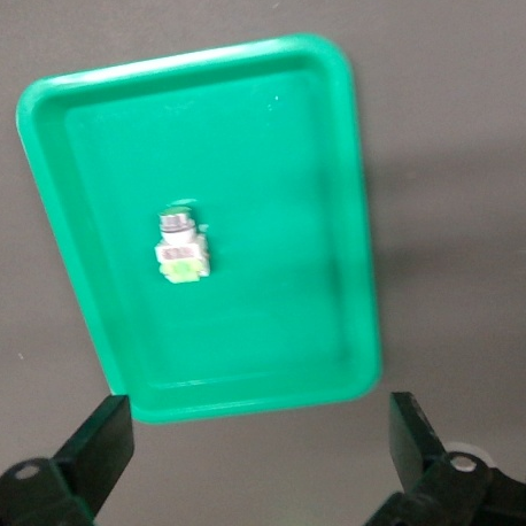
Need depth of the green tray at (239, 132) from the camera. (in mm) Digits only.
374
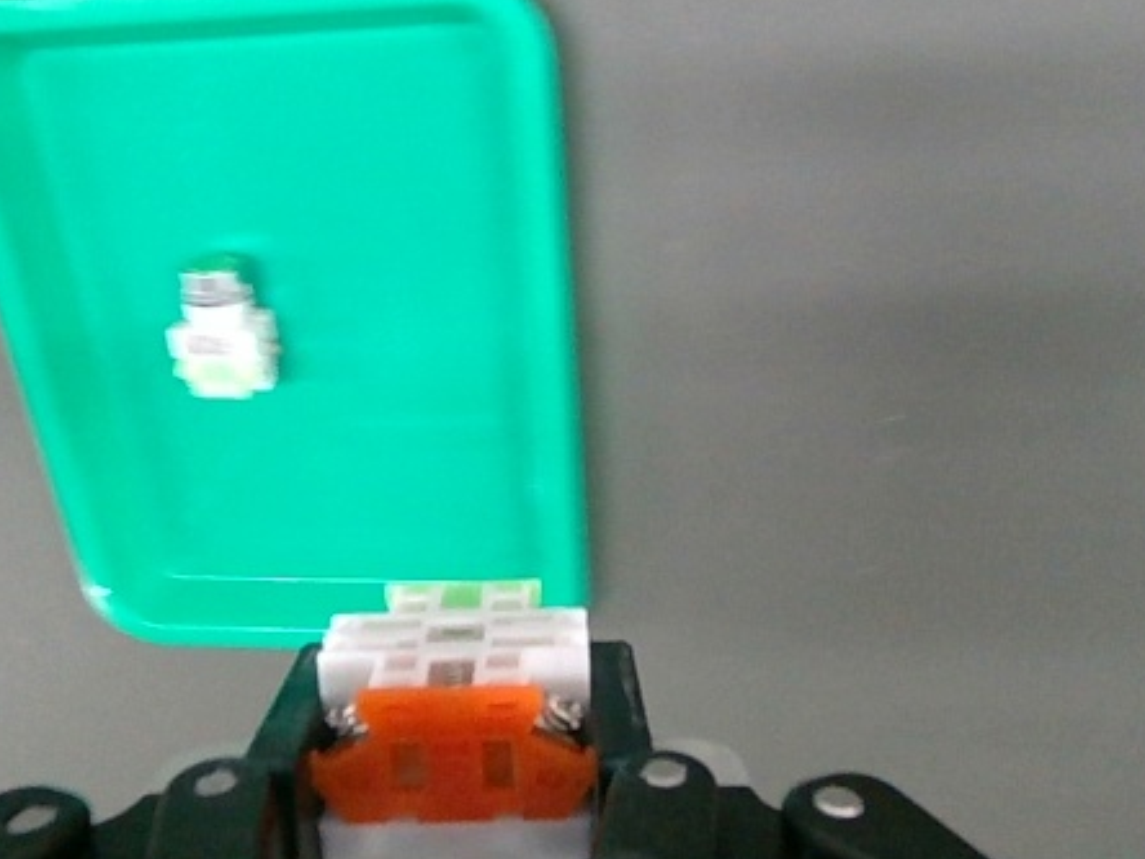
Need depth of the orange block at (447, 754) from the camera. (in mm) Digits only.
125
